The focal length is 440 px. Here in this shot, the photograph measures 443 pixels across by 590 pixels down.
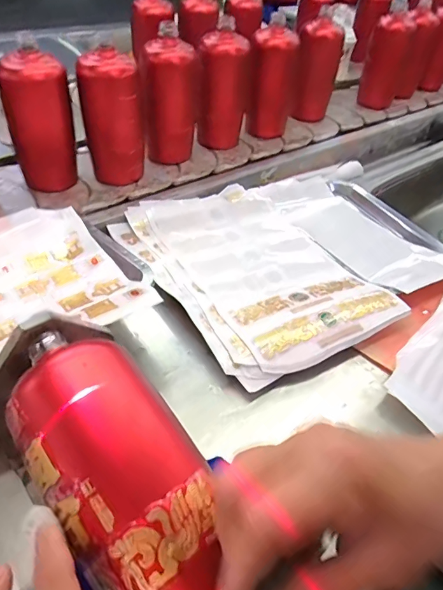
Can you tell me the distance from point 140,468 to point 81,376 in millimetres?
65

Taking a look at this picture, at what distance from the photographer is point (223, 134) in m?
0.777

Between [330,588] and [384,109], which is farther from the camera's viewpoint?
[384,109]

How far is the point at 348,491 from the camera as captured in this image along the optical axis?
16.9cm

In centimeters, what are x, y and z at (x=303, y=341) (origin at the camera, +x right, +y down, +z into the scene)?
(8.3, 4.7, 44.0)

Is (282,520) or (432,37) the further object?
(432,37)

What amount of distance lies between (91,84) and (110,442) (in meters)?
0.489

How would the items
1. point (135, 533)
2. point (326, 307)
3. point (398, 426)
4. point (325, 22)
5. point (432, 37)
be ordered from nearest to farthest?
point (135, 533)
point (398, 426)
point (326, 307)
point (325, 22)
point (432, 37)

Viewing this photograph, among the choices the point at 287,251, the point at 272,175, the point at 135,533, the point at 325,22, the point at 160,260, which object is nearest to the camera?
the point at 135,533

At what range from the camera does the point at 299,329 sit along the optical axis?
448mm

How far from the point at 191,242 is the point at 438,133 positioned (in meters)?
0.840

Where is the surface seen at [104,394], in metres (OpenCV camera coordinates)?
(-0.070, 0.059, 0.262)

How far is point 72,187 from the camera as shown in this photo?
651 mm

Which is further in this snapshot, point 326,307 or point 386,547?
point 326,307

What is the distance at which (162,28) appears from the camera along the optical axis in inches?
24.37

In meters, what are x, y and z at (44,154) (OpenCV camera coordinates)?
(-0.241, -0.192, 0.598)

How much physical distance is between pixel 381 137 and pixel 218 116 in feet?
1.249

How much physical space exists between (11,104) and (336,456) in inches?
22.59

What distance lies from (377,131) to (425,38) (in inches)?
11.81

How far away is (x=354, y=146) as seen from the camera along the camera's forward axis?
885mm

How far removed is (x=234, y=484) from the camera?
0.608ft

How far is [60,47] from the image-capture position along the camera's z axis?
4.161ft

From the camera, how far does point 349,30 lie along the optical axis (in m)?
1.002
